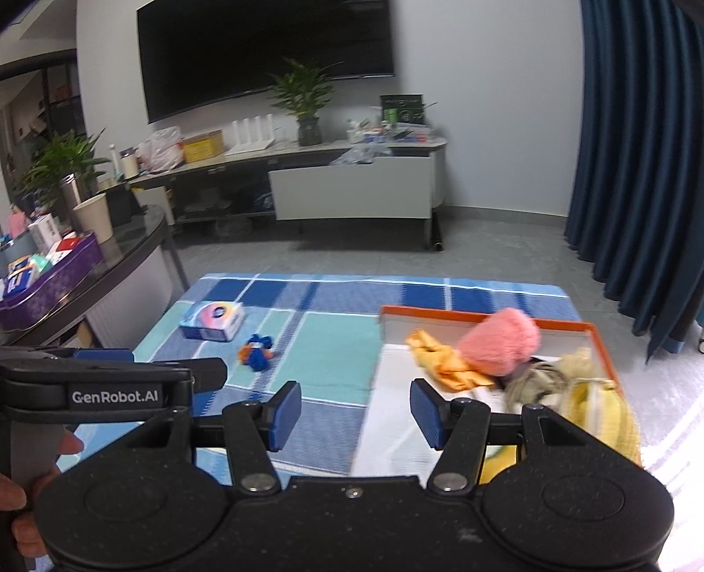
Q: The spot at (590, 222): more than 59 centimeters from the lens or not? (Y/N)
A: Y.
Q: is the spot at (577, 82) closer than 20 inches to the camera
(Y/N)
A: N.
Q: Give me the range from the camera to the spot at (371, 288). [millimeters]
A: 449 millimeters.
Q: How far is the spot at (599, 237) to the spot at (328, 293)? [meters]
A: 1.32 meters.
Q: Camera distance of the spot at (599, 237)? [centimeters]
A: 111 centimeters.
